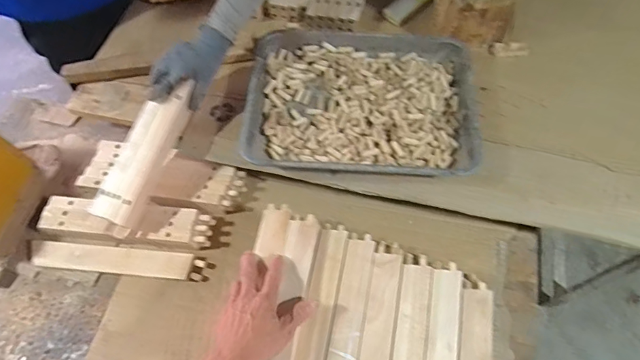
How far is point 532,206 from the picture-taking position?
2.196 feet

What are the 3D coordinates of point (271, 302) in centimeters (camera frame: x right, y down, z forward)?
(-6.4, 16.2, 55.1)

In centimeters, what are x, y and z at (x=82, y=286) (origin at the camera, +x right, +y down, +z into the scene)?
(-40.4, 18.1, 71.1)

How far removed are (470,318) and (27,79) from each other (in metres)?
2.14

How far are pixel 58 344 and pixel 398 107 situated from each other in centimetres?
68.0

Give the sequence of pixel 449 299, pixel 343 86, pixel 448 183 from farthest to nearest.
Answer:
pixel 343 86 → pixel 448 183 → pixel 449 299

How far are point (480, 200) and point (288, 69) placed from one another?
41.6cm

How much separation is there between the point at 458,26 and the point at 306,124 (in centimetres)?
33.5

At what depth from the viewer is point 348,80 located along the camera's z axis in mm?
768

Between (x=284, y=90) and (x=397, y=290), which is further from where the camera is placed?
(x=284, y=90)

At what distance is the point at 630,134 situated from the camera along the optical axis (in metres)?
0.72

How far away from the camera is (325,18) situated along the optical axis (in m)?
0.81

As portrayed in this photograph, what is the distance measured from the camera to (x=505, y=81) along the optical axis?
2.537 feet

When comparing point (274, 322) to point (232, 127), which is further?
point (232, 127)

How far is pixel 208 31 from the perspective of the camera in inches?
26.92

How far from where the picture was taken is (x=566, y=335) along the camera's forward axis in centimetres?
124.1

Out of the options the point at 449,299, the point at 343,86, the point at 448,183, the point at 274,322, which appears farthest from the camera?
the point at 343,86

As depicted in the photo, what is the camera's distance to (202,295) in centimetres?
70.0

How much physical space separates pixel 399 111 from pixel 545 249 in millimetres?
936

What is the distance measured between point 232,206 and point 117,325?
266 millimetres

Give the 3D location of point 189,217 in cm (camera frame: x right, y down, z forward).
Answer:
(-22.5, 6.5, 71.9)

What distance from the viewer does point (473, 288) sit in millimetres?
617

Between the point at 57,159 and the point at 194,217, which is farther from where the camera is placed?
the point at 57,159
